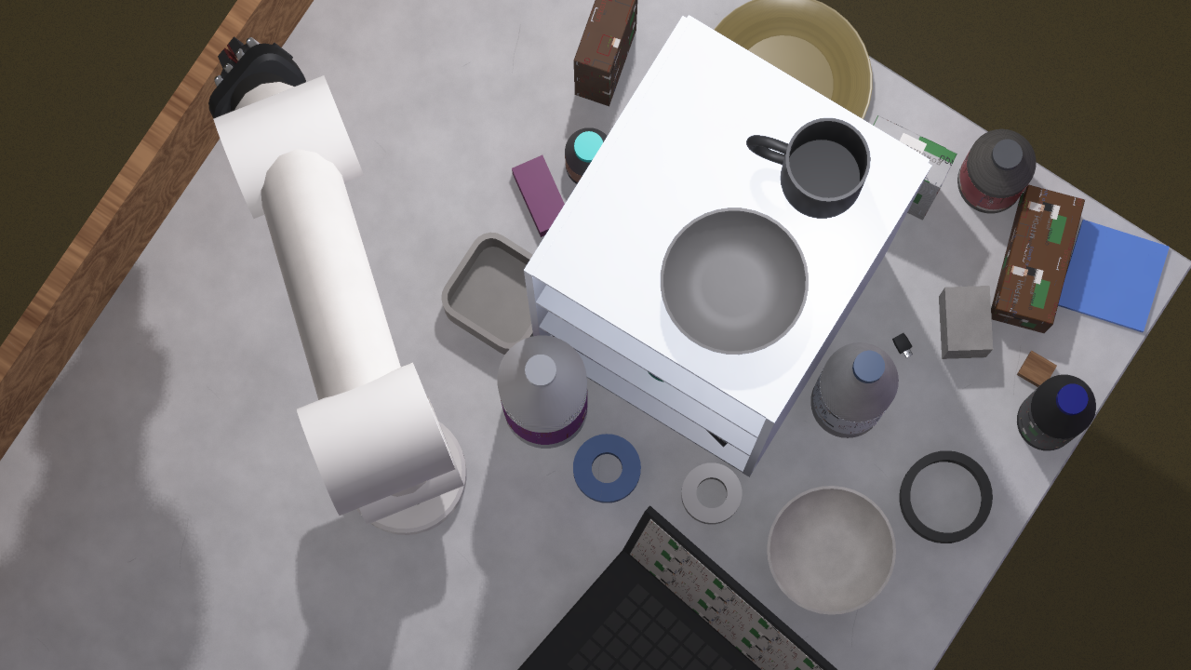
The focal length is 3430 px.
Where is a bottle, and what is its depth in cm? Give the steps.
Position in the image: (996, 171)
Edges: (968, 153), (1023, 189)
Size in the image = √((1023 - 968)² + (189 - 153)²) = 66 px
True size ≈ 6.7 cm
Distance = focal length · true size / size in the image = 3430 · 6.7 / 66 = 348.2 cm
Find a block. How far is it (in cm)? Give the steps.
Position in the image: (965, 322)
Edges: (964, 287), (967, 357)
Size in the image = √((967 - 964)² + (357 - 287)²) = 70 px
True size ≈ 7.3 cm
Distance = focal length · true size / size in the image = 3430 · 7.3 / 70 = 357.7 cm
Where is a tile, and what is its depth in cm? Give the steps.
Position in the image: (1113, 275)
Edges: (1069, 262), (1156, 289)
Size in the image = √((1156 - 1069)² + (289 - 262)²) = 91 px
True size ≈ 9.4 cm
Distance = focal length · true size / size in the image = 3430 · 9.4 / 91 = 354.3 cm
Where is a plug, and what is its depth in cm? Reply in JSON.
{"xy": [903, 344], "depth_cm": 358.7}
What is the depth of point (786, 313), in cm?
305.6
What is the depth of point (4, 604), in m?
3.56
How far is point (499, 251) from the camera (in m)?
3.61
